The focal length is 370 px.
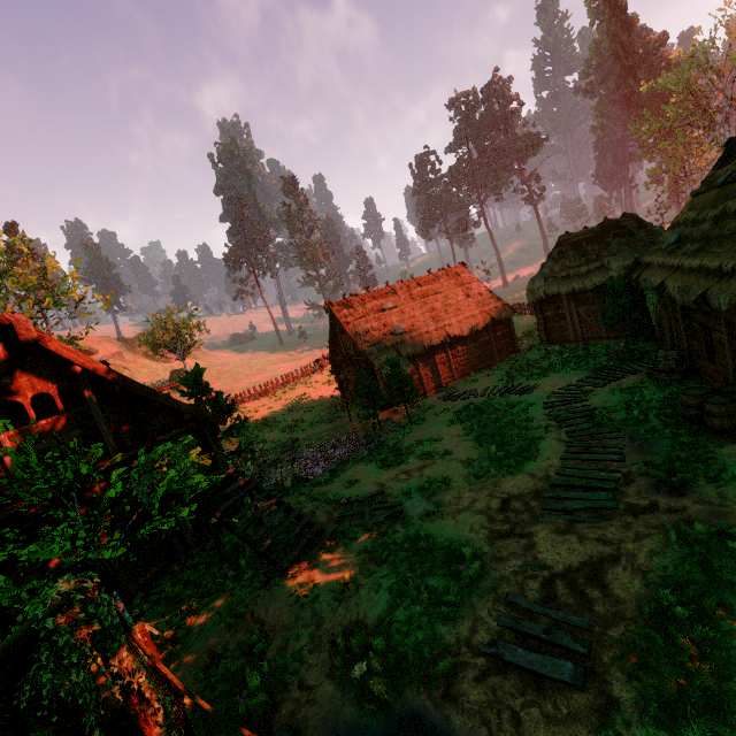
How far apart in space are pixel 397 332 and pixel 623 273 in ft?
42.5

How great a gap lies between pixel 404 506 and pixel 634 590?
5786 mm

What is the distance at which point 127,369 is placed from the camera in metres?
52.4

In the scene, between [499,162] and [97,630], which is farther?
[499,162]

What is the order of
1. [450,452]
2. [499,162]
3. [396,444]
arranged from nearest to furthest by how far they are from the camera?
[450,452], [396,444], [499,162]

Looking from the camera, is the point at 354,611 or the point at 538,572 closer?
the point at 538,572

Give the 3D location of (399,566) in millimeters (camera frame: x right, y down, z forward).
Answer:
(701, 4397, 8156)

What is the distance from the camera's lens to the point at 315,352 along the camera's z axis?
58531 millimetres

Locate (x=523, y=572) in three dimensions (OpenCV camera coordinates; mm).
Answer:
(2995, 3924, 7074)

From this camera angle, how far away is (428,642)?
19.9 ft

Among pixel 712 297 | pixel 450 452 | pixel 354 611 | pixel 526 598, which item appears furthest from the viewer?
pixel 450 452

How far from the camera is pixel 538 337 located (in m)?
26.8

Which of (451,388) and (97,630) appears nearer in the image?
(97,630)

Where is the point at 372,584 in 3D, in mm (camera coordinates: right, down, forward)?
(87, 4678, 7941)

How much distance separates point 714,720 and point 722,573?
2267 mm

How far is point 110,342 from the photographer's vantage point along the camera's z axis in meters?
55.1

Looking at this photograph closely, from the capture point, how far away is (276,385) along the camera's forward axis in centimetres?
3769

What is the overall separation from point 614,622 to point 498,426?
355 inches

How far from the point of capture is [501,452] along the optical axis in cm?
1167

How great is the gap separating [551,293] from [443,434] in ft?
41.6

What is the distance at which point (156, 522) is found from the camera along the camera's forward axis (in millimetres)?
7320

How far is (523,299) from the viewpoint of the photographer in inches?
1944

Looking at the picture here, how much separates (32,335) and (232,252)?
6270 centimetres
